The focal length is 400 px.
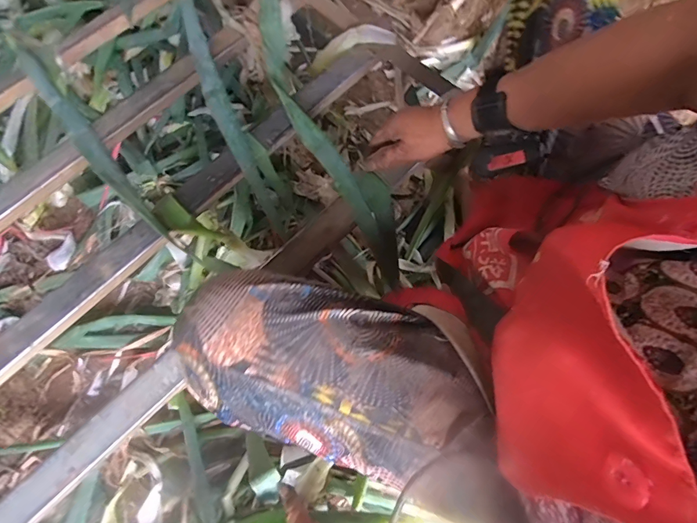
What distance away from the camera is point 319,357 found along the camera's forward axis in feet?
1.003

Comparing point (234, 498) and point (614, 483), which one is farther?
point (234, 498)

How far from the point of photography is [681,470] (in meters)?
0.175

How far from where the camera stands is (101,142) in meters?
0.535

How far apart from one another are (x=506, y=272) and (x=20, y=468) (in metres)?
0.887

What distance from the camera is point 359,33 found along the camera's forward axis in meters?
0.568

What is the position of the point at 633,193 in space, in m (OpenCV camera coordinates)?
(0.194, -0.046, 0.270)

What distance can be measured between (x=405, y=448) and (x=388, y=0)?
1.147 m

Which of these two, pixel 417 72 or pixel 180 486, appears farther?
pixel 180 486

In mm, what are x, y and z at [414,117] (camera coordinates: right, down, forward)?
(74, -161, 443)

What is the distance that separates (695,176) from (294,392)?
0.946 ft

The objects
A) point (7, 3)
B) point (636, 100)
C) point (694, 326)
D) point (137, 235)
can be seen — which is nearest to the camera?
point (694, 326)

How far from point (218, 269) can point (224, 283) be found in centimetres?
15.3

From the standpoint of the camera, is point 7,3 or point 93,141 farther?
point 7,3

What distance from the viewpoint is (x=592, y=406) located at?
22.0cm

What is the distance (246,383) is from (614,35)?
1.236 feet

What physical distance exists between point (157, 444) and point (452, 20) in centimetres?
114.0

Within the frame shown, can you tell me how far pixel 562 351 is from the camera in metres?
0.240

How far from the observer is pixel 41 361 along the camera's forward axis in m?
0.783

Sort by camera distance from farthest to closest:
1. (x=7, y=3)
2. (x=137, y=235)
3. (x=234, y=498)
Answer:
(x=7, y=3) > (x=234, y=498) > (x=137, y=235)

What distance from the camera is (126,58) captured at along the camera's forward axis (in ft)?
2.745

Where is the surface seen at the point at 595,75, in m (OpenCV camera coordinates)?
(0.200, -0.151, 0.321)

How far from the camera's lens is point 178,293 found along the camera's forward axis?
2.502 feet
